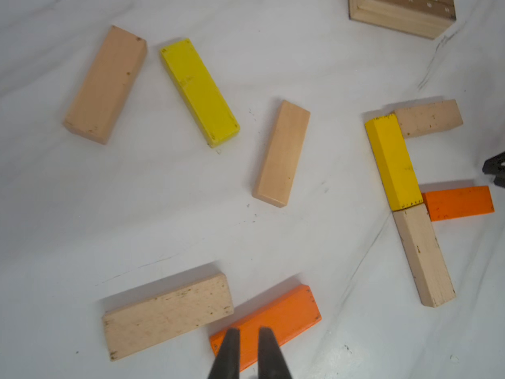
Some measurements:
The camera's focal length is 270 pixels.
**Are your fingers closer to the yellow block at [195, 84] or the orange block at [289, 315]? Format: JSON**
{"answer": "orange block"}

